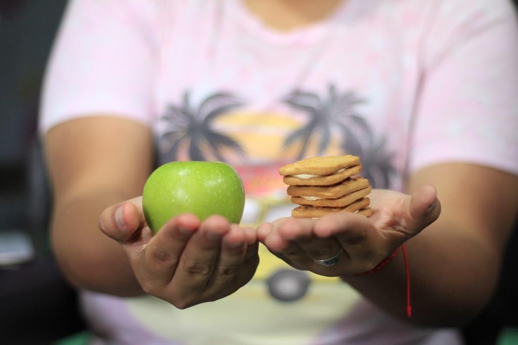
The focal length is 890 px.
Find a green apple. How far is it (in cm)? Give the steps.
Location: (192, 192)
Endpoints: (142, 196), (243, 188)
Apparent span = sqrt((243 - 142)^2 + (196 - 188)^2) = 101 px
Real span: about 7.5 cm
Depth = focal length * real span / apparent span = 890 * 7.5 / 101 = 66.1 cm
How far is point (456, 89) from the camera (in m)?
0.849
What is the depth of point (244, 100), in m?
0.881
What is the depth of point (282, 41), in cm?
92.0
